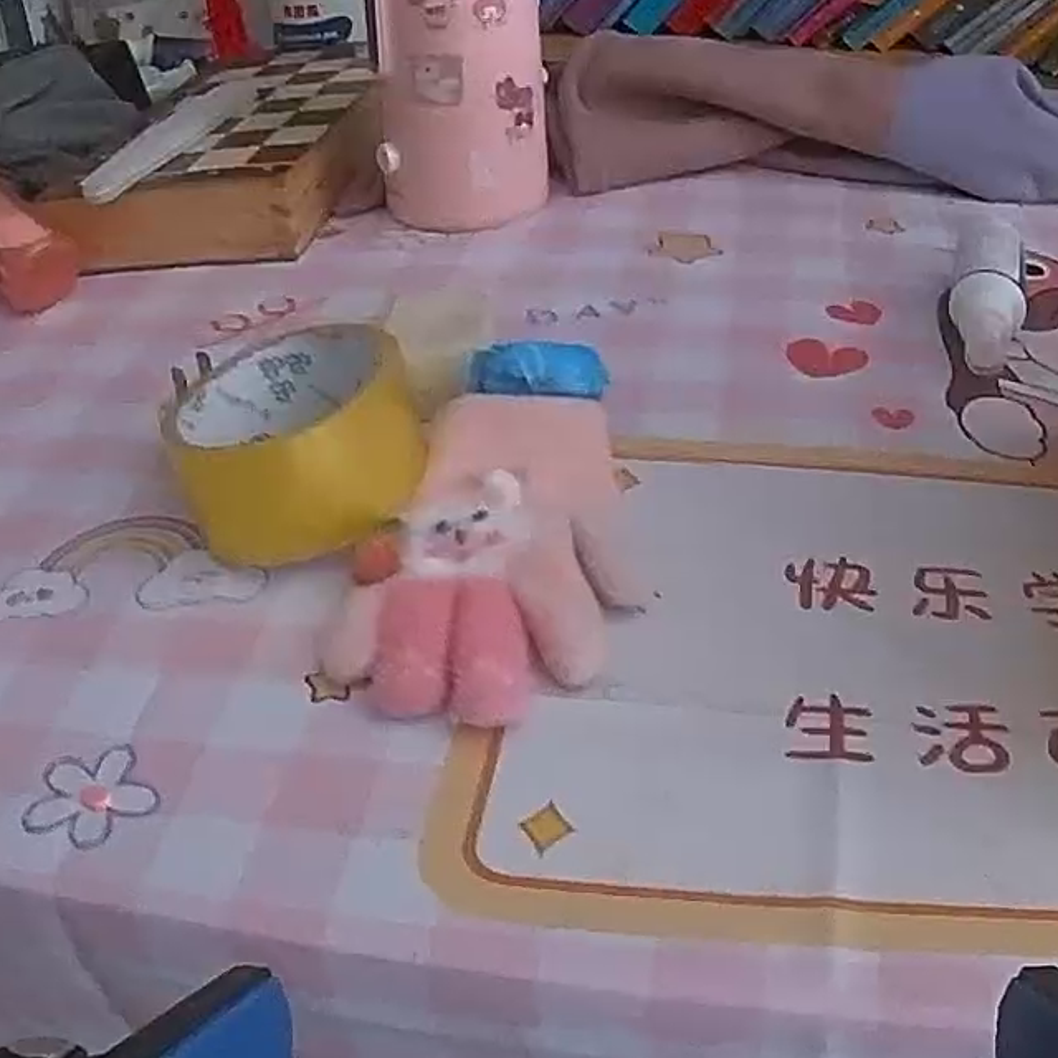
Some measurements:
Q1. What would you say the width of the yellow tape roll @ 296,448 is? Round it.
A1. approximately 0.08 meters

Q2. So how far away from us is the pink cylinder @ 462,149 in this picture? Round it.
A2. approximately 0.55 meters

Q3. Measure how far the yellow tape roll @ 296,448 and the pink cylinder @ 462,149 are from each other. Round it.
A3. approximately 0.27 meters

